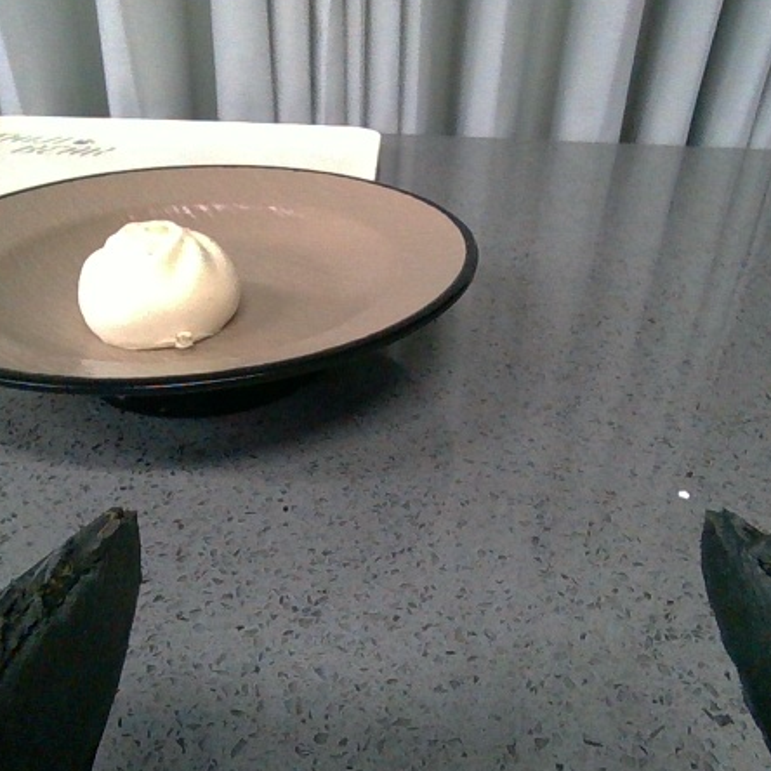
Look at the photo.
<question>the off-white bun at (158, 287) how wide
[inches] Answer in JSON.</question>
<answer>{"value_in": 2.2}</answer>
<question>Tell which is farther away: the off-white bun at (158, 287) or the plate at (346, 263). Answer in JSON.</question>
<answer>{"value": "plate"}</answer>
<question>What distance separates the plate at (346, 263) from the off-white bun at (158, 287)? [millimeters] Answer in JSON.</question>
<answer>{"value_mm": 101}</answer>
